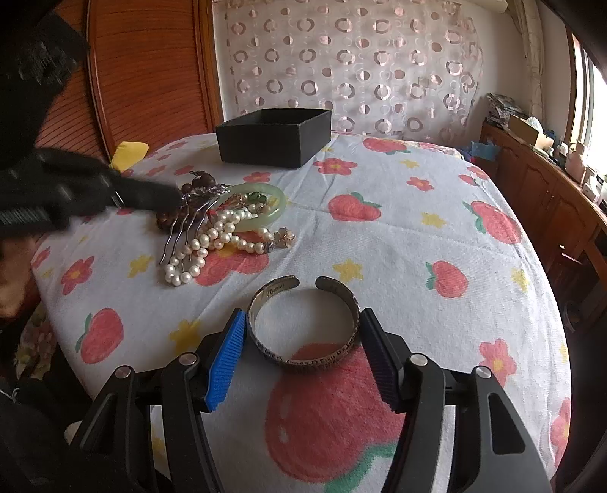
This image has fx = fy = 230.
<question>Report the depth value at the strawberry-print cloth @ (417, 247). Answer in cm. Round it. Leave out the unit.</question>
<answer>17</answer>
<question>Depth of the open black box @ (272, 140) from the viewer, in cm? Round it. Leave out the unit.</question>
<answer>26</answer>
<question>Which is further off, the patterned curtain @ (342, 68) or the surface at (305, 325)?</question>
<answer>patterned curtain @ (342, 68)</answer>
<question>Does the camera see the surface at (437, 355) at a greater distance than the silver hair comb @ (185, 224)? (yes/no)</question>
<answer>No.</answer>
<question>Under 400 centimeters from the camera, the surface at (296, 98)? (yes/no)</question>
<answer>Yes.</answer>
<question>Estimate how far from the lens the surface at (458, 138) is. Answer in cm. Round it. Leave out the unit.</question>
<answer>154</answer>
